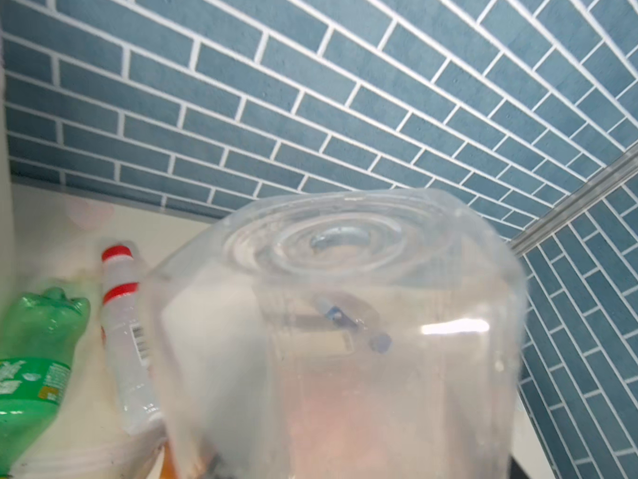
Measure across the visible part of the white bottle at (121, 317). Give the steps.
Real size: about 20.4 cm
Edges: (110, 247), (141, 432)
Apparent size = sqrt((141 - 110)^2 + (432 - 247)^2) = 188 px
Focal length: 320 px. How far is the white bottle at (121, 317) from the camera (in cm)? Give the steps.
Depth = focal length * real size / apparent size = 320 * 20.4 / 188 = 34.7 cm
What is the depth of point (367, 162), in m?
0.526
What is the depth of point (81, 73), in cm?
35.1
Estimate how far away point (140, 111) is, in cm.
39.4
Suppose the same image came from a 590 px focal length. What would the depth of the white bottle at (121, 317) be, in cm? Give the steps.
Depth = focal length * real size / apparent size = 590 * 20.4 / 188 = 64.0 cm
